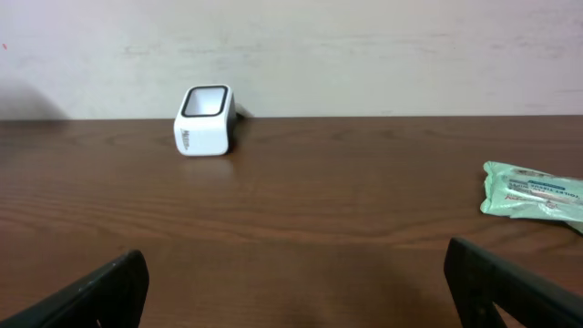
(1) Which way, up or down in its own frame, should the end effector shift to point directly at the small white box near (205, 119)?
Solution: down
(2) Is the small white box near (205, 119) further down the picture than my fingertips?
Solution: no
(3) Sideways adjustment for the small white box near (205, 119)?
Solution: left by 0.133 metres
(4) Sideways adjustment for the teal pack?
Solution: right by 0.264 metres
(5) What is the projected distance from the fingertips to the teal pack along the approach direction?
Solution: approx. 0.209 metres
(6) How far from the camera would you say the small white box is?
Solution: approx. 0.463 metres
